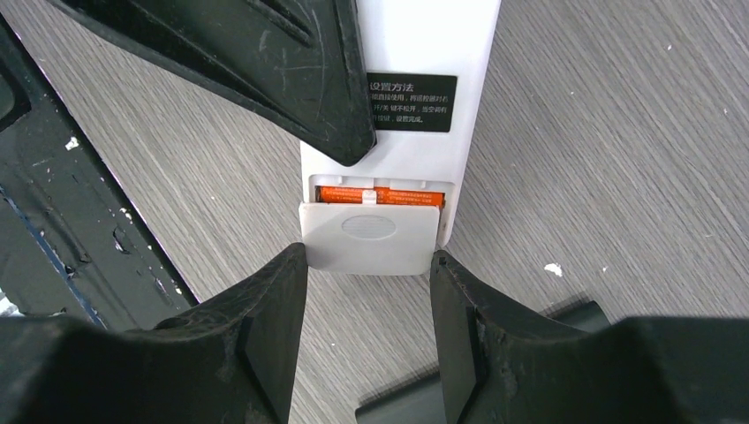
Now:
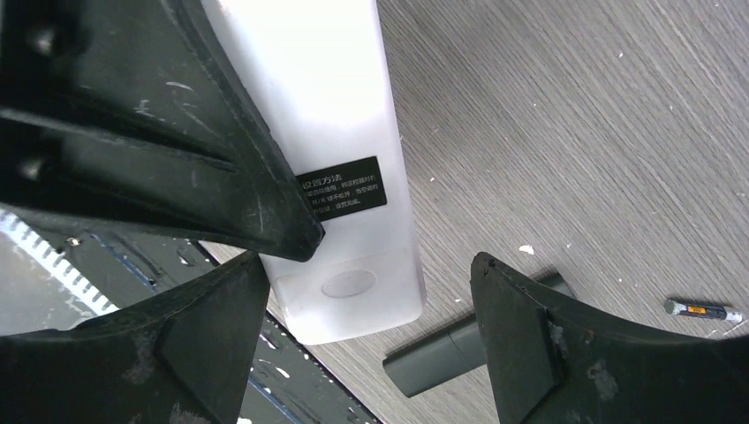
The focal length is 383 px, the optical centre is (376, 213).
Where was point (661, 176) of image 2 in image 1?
[715, 190]
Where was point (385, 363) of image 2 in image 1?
[358, 413]
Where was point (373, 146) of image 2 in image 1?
moved
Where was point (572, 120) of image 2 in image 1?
[614, 114]
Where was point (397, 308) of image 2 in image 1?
moved
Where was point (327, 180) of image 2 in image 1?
moved
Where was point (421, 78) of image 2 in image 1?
hidden
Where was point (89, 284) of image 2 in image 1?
out of view
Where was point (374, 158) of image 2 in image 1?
moved
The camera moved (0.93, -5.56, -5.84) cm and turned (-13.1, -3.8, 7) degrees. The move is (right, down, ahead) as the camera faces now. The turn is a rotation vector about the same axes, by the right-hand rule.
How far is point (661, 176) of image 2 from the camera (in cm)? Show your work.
In image 1: (715, 190)
Lens distortion: small
Without the rotation = (715, 190) rotated by (13.1, 3.8, -7) degrees = (773, 46)
Parallax in y = 46 - 176 = -130 px
Pixels from centre = 46 - 213 = -167 px
Depth = (focal length * move down - pixels from centre * move ahead) / parallax = (383 * (-5.56) - (-167) * (-5.84)) / (-130) = (-2129.48 - 975.28) / (-130) = -3104.76 / (-130) = 23.9 cm
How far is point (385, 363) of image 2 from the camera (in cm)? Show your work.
In image 1: (358, 413)
Lens distortion: small
Without the rotation = (358, 413) rotated by (13.1, 3.8, -7) degrees = (401, 311)
Parallax in y = 311 - 363 = -52 px
Pixels from centre = 311 - 213 = 98 px
Depth = (focal length * move down - pixels from centre * move ahead) / parallax = (383 * (-5.56) - 98 * (-5.84)) / (-52) = (-2129.48 - (-572.32)) / (-52) = -1557.16 / (-52) = 29.9 cm
